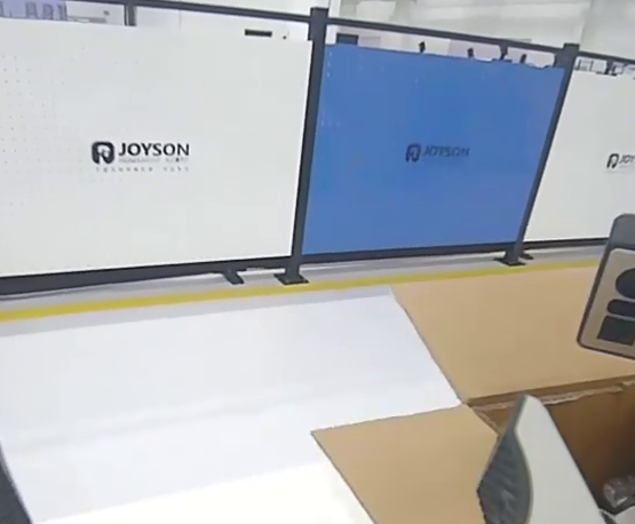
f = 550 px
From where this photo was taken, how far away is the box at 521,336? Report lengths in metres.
~0.46m

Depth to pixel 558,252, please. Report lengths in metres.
~3.63m

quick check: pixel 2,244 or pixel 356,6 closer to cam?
Pixel 2,244

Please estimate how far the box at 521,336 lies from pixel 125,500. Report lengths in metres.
~1.13m

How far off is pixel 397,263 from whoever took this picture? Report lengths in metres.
~3.15m

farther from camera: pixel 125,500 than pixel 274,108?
No

